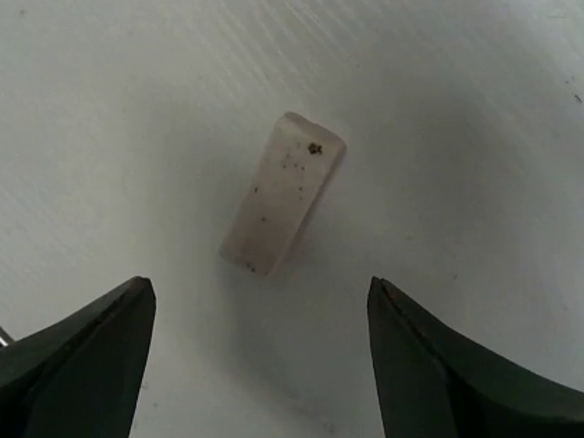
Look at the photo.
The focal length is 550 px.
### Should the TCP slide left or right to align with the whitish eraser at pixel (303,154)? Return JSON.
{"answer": "right"}

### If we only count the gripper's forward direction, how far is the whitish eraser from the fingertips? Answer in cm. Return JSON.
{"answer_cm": 3.8}

